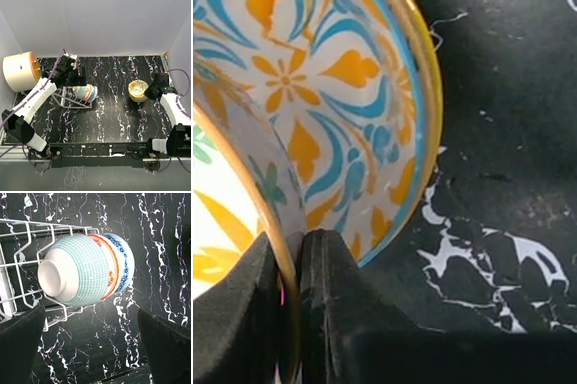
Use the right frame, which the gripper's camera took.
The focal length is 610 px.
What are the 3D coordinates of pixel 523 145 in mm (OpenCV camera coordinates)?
(52, -18, 238)

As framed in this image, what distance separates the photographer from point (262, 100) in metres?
0.215

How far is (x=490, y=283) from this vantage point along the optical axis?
0.853 ft

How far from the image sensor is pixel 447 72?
0.236m

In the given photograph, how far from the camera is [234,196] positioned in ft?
0.577

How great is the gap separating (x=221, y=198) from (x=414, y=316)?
12.6 cm

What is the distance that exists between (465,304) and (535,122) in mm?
83

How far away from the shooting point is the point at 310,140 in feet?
0.718

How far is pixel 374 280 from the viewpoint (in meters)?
0.275

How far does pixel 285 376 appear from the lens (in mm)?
128

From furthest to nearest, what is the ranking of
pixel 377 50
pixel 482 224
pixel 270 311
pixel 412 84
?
pixel 482 224, pixel 377 50, pixel 412 84, pixel 270 311

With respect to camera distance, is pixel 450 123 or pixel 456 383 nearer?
pixel 456 383

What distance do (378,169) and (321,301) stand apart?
0.101 m

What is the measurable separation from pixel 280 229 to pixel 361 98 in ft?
0.321

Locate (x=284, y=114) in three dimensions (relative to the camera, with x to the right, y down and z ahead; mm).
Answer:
(-37, -28, 217)

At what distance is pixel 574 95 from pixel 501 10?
0.134 feet

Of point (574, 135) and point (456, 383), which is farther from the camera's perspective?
point (574, 135)

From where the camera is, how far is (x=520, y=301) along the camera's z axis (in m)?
0.258

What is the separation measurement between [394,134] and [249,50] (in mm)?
65

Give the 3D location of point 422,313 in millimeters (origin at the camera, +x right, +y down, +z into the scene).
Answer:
(16, 53, 273)

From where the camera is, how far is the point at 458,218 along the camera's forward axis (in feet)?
0.834

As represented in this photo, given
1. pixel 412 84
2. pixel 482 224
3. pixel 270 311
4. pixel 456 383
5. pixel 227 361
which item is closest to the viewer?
pixel 456 383

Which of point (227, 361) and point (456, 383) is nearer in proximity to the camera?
point (456, 383)
